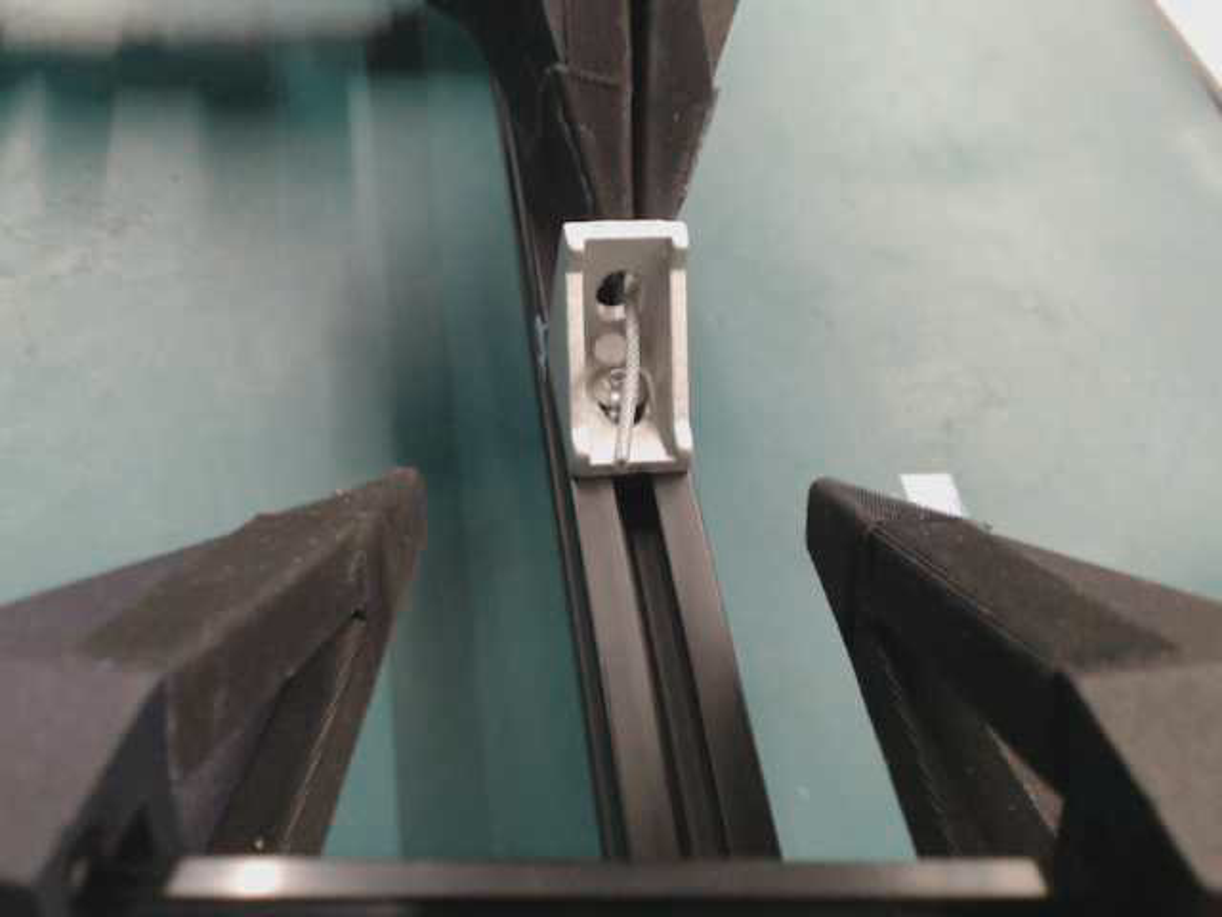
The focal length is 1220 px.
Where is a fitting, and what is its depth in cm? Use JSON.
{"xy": [659, 344], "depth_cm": 19.0}
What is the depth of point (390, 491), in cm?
15.2
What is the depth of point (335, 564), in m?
0.126
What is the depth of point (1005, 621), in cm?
10.3
